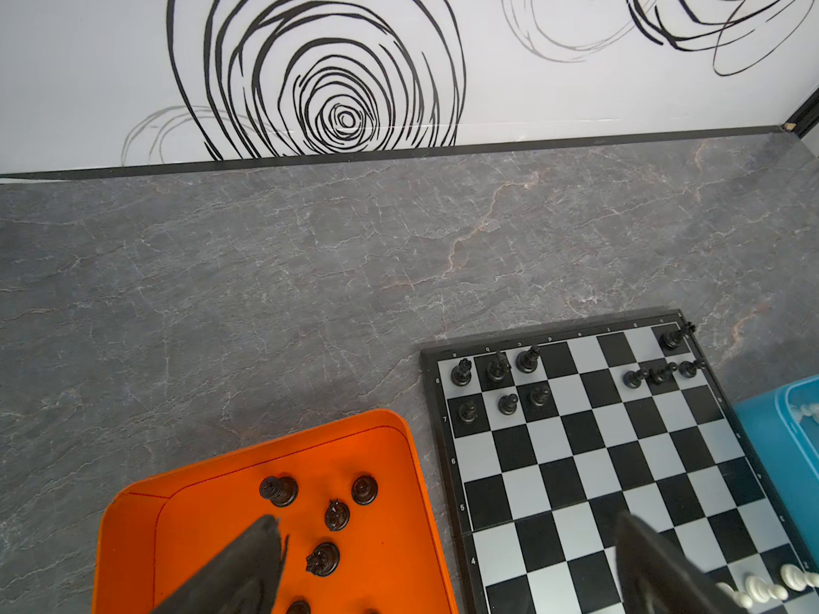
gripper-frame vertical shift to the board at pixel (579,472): Down by 0.143 metres
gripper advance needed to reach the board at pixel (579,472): 0.150 metres
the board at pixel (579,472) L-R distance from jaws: Right by 0.108 metres
